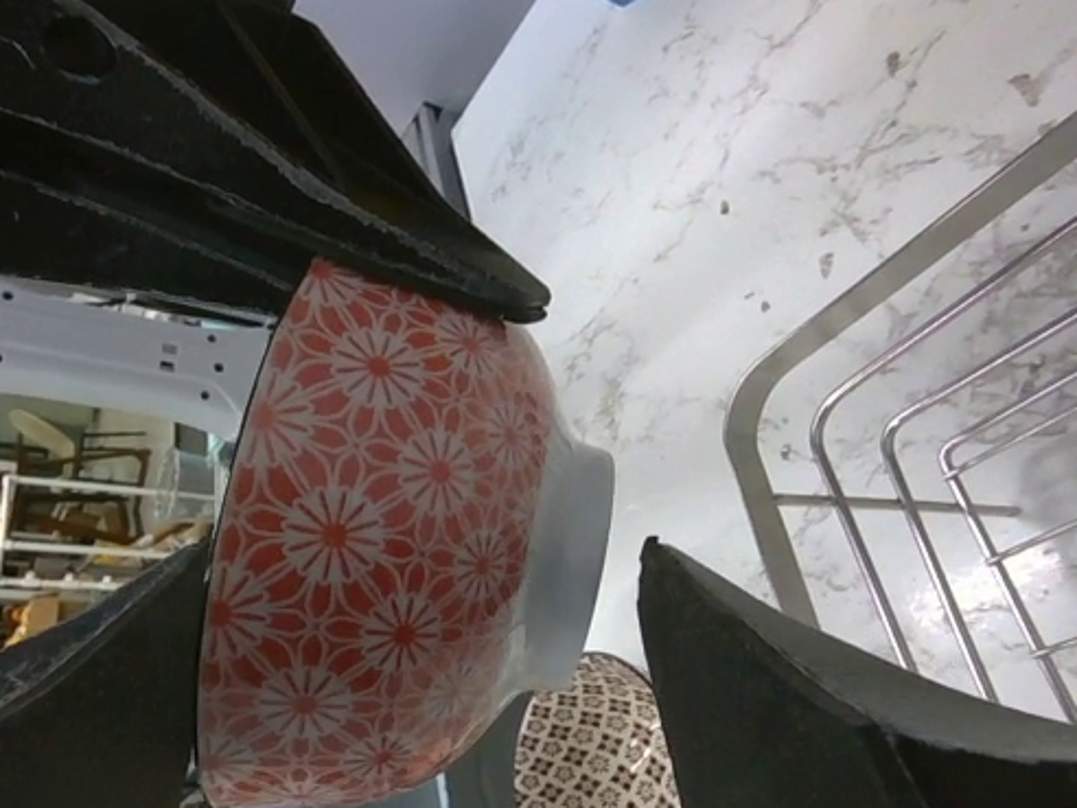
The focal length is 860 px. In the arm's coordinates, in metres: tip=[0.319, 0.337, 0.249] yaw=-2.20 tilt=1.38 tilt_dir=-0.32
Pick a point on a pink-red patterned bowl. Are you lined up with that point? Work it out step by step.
Pink-red patterned bowl: pixel (410, 539)
Going straight down, the gripper lands at: (1055, 640)
Error right in the picture ≈ 0.021 m, ignoring height (the point only appears left of the landing spot because of the viewpoint)
Error up in the picture ≈ -0.002 m
Picture right, in the arm's axes = (cos(yaw), sin(yaw)) = (cos(-2.20), sin(-2.20)) = (-0.589, -0.808)
Picture up, in the arm's axes = (-sin(yaw), cos(yaw)) = (0.808, -0.589)
Move = error right · picture right + error up · picture up = 0.021 · (-0.589, -0.808) + (-0.002) · (0.808, -0.589) = (-0.014, -0.016) m
Target = tip + move = (0.319, 0.337) + (-0.014, -0.016) = (0.305, 0.321) m
Distance to move = √((-0.014)² + (-0.016)²) = 0.021 m
Lined up (within 0.02 m)? 0.021 ≥ 0.02, so no
